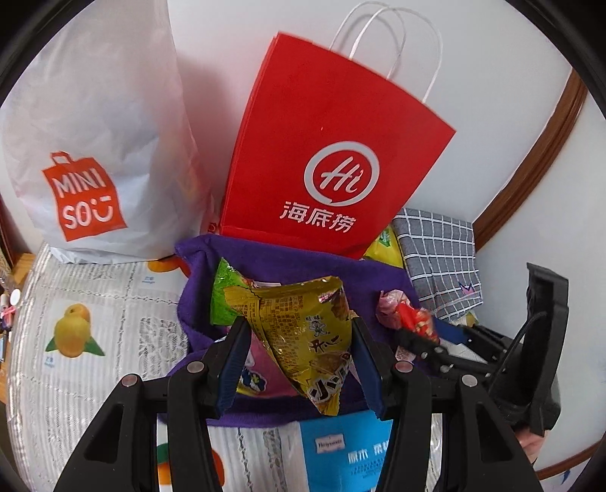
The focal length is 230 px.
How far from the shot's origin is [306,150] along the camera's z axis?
0.671 ft

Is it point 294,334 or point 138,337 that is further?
point 138,337

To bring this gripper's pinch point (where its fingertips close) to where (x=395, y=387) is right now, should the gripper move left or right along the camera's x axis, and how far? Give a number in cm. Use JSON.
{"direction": "right", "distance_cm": 3.3}

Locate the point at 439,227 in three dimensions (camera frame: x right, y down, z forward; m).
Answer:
(0.310, -0.079, 0.443)

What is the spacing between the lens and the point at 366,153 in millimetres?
213

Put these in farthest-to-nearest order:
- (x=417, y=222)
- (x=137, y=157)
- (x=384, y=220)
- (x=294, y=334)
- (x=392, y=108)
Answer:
(x=417, y=222)
(x=384, y=220)
(x=392, y=108)
(x=137, y=157)
(x=294, y=334)

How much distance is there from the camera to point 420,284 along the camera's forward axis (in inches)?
14.14

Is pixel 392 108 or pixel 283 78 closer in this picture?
pixel 283 78

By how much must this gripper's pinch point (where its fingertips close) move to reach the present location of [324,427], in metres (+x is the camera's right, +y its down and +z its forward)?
(0.022, 0.101, 0.027)

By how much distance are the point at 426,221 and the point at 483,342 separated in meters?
0.32

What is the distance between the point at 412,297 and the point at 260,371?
0.28m

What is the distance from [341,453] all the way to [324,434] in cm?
2.4

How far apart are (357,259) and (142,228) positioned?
307 millimetres

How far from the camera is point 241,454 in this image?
16.0 centimetres

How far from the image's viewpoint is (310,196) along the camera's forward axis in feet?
0.83

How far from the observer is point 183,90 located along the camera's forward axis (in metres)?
0.20

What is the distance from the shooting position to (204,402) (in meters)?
0.06

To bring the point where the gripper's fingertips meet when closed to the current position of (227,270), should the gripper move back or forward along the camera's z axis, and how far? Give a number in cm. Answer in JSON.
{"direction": "forward", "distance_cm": 8.6}

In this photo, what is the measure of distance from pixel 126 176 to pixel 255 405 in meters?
0.22

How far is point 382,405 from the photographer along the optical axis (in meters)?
0.06

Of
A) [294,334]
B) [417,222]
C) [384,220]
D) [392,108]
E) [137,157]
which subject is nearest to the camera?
[294,334]

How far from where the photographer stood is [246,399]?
18.1 centimetres

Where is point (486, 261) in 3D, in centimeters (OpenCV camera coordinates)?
(57.6, -0.3, 54.5)

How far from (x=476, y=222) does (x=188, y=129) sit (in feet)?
2.43

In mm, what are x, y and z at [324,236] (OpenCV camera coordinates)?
(34, -35, 307)

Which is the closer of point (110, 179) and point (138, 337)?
point (110, 179)

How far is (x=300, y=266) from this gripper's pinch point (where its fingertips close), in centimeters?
19.0
